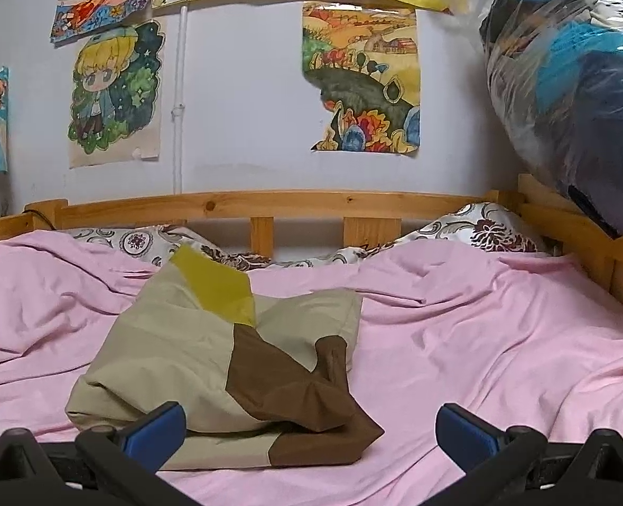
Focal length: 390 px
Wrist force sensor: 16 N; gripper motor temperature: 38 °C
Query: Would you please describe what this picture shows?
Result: A folded beige, brown and yellow-green piece of fabric lies on a pink-covered bed between two gripper fingers, with a wooden rail and colourful drawings on the wall behind it.
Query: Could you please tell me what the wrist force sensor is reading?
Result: The wrist force sensor is reading 16 N.
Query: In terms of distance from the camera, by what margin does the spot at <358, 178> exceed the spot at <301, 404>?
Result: That's about 58.0 centimeters.
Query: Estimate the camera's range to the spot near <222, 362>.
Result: It's 33.0 centimeters away.
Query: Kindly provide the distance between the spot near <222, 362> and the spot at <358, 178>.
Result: Somewhere around 61.5 centimeters.
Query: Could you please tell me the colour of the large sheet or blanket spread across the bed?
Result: Pink
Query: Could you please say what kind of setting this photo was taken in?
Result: It was taken indoors, over a bed beside a pale wall.
